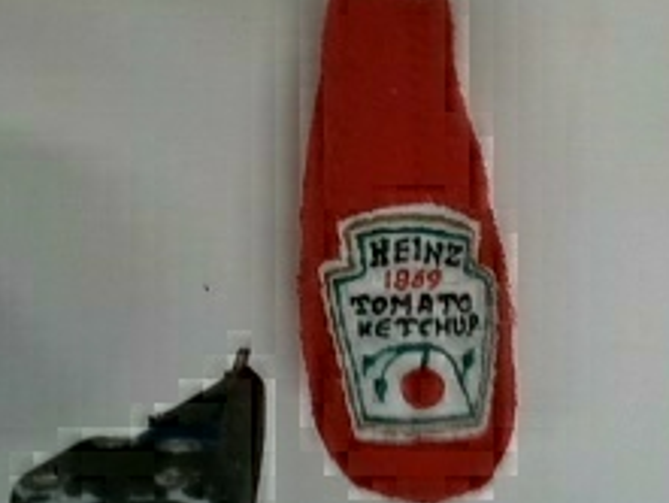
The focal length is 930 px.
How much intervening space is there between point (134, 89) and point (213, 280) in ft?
0.257

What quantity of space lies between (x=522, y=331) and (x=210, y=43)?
15.9 cm

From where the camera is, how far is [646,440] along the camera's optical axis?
0.348 metres

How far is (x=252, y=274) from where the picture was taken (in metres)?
0.347

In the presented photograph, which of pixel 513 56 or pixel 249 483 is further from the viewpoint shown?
pixel 513 56

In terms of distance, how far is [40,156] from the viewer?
34.7cm

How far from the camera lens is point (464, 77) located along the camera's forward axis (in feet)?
1.151

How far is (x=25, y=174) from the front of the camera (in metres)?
0.347

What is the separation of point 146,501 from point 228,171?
0.252 metres

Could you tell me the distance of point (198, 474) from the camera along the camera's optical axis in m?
0.115

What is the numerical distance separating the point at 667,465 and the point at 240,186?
0.612 ft

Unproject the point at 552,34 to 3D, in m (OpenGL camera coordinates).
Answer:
(0.082, 0.082, -0.355)

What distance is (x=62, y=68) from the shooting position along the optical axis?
348mm

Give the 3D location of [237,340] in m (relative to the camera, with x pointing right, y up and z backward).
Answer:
(-0.036, -0.033, -0.345)

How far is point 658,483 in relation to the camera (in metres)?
0.346

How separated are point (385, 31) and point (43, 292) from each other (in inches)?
6.18

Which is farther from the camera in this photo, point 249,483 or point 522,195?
point 522,195

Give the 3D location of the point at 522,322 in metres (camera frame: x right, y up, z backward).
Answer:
(0.069, -0.026, -0.348)

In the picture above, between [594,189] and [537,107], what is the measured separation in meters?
0.037

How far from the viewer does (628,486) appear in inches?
13.59

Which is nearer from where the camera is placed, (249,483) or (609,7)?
(249,483)
